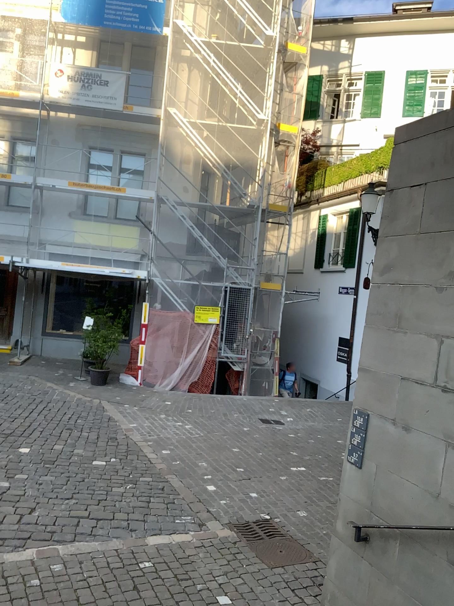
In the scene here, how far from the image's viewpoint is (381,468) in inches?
121

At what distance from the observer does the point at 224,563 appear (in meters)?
4.30

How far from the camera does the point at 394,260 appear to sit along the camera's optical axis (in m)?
3.19

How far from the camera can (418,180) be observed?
3064 mm

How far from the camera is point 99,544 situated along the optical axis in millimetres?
4426

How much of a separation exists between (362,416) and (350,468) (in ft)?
1.22

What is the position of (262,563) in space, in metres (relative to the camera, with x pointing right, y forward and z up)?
(0.31, 4.36, -2.30)

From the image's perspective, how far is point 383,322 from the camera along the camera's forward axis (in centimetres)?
321

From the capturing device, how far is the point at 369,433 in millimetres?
3225

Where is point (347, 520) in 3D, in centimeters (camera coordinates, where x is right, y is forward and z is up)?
(80, 332, -147)

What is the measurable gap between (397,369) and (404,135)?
1.46 metres

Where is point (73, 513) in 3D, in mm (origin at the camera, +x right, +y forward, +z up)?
(-1480, 4898, -2102)

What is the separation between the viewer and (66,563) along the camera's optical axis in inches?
161

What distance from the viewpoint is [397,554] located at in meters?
2.87
